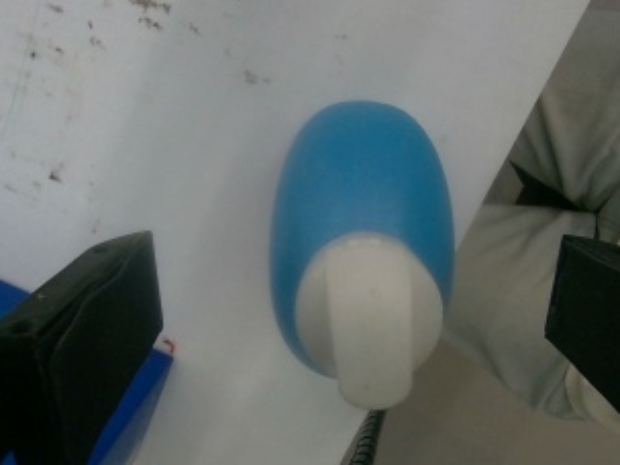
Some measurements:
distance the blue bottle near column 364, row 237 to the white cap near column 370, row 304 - 1.8 cm
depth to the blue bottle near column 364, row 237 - 10.2 cm
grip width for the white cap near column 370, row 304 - 3.2 cm
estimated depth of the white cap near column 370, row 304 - 9.1 cm
